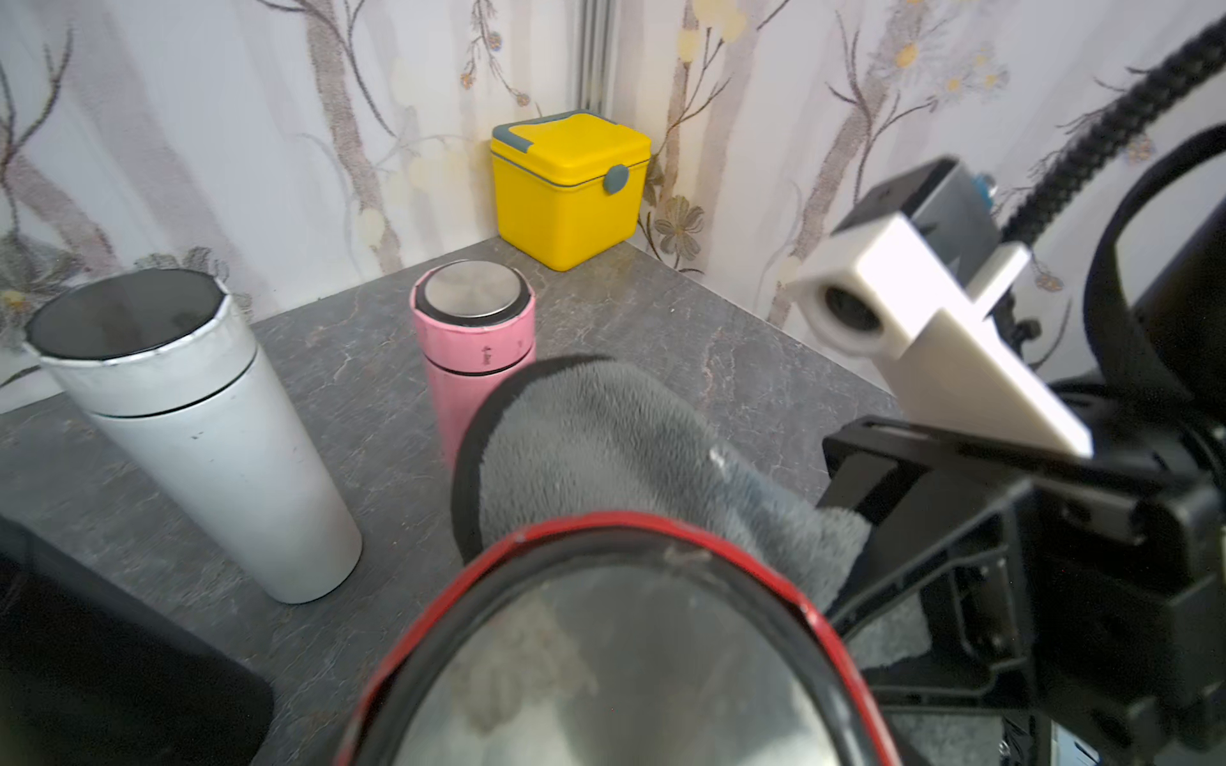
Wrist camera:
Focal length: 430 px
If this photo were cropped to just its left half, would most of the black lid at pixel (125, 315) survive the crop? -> yes
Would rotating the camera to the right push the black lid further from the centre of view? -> yes
